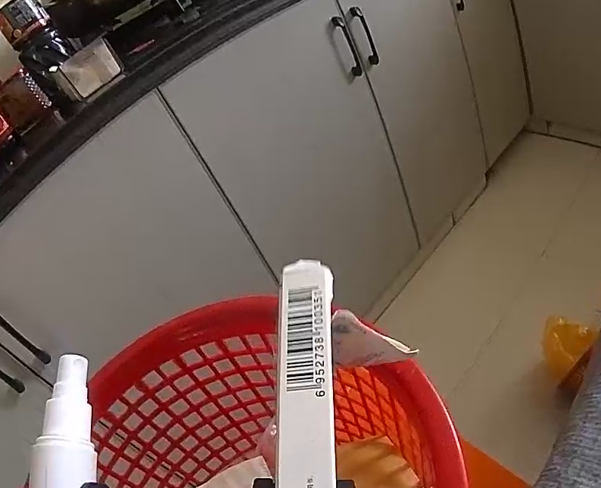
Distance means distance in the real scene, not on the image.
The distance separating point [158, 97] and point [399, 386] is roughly 58.2cm.
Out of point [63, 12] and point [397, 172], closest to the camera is point [63, 12].
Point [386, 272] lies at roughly 109.5cm from the camera.
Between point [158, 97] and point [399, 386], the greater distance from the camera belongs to point [158, 97].
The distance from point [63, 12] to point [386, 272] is 90.5cm.
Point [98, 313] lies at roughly 62.2cm from the camera.
